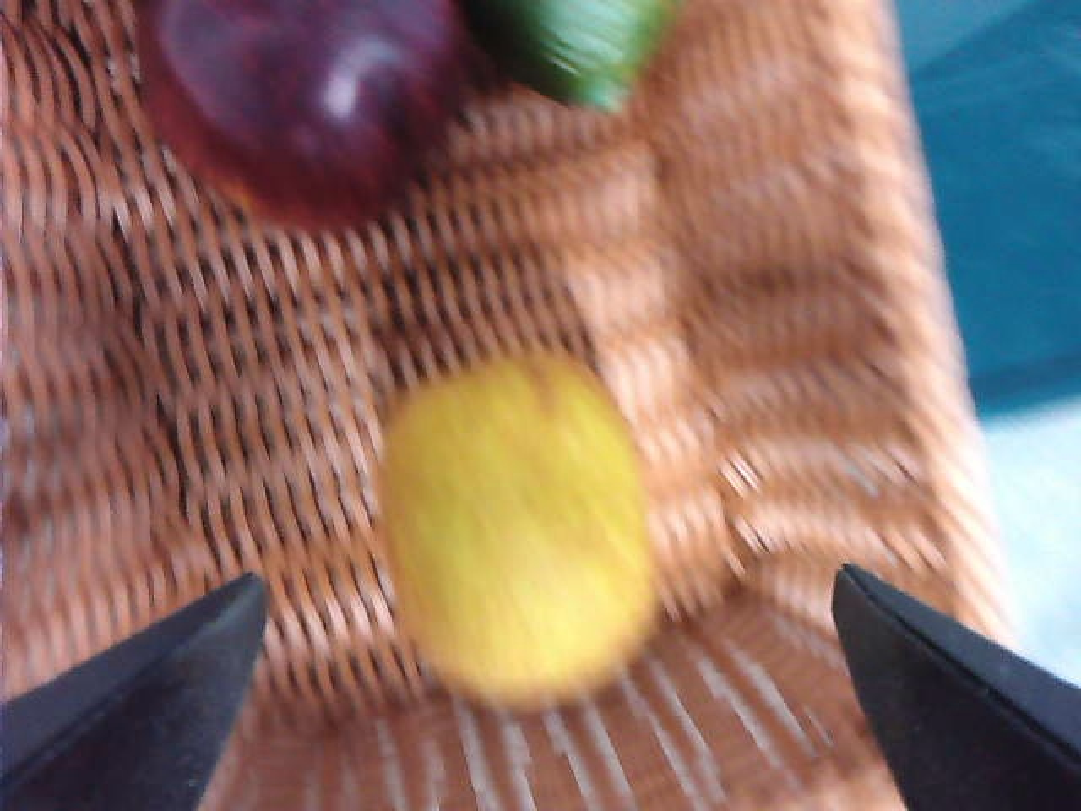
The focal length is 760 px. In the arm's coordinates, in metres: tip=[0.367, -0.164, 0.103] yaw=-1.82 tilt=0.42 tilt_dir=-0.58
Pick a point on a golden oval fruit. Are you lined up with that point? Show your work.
Golden oval fruit: pixel (516, 526)
Where the gripper would land: (541, 566)
Error right in the picture ≈ -0.005 m
Error up in the picture ≈ 0.007 m
Picture right, in the arm's axes = (cos(yaw), sin(yaw)) = (cos(-1.82), sin(-1.82)) = (-0.247, -0.969)
Picture up, in the arm's axes = (-sin(yaw), cos(yaw)) = (0.969, -0.247)
Move = error right × picture right + error up × picture up = -0.005 × (-0.247, -0.969) + 0.007 × (0.969, -0.247) = (0.008, 0.003) m
Goal = tip + move = (0.367, -0.164) + (0.008, 0.003) = (0.375, -0.161) m
Distance to move = √(0.008² + 0.003²) = 0.009 m
Lined up (within 0.02 m)? 0.009 < 0.02, so yes
